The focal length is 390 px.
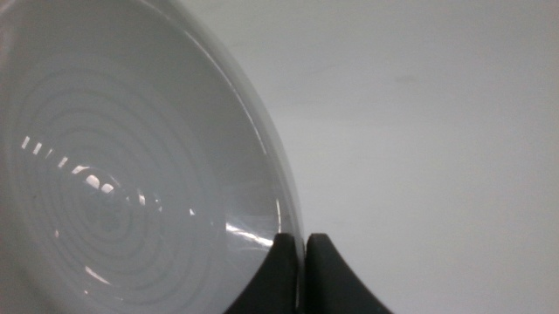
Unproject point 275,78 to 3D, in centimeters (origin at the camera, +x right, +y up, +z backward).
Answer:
(-0.3, 5.6, -28.9)

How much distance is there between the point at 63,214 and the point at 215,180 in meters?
0.07

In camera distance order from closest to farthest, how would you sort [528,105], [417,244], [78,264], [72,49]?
[72,49], [78,264], [528,105], [417,244]

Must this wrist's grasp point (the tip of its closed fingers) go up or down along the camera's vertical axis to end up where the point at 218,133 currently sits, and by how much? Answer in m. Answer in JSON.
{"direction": "up", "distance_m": 0.039}

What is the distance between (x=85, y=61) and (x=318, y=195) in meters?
0.19

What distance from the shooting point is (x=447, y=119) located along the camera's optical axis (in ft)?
0.85

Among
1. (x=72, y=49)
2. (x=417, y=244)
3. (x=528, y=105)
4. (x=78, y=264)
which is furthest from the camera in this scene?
(x=417, y=244)

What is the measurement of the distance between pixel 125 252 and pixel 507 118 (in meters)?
0.23

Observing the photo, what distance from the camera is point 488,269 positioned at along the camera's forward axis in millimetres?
262

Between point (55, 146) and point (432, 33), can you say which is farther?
point (432, 33)

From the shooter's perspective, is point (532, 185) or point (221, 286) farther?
point (532, 185)

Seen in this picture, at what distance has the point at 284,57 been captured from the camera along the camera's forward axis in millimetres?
285

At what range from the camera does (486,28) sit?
250 mm

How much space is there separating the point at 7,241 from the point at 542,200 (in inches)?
11.48

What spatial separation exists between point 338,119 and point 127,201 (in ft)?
0.55

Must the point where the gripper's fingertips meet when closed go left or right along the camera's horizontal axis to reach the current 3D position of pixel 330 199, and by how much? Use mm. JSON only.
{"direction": "right", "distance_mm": 30}

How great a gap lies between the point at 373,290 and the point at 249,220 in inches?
6.87

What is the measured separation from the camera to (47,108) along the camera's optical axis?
147 mm

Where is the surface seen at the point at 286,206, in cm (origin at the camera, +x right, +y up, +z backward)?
(0.5, -3.7, -29.4)

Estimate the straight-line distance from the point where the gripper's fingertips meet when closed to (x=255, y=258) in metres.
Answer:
0.03

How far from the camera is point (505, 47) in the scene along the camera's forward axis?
248mm

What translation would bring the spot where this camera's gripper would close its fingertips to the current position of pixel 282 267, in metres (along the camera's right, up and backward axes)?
(-0.006, 0.005, 0.026)

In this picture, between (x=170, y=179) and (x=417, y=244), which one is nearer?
(x=170, y=179)

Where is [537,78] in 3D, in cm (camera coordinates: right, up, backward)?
(15.9, 4.8, -24.5)

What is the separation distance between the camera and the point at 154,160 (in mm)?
145

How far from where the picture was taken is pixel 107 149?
0.15 meters

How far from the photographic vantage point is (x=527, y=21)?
24.4 centimetres
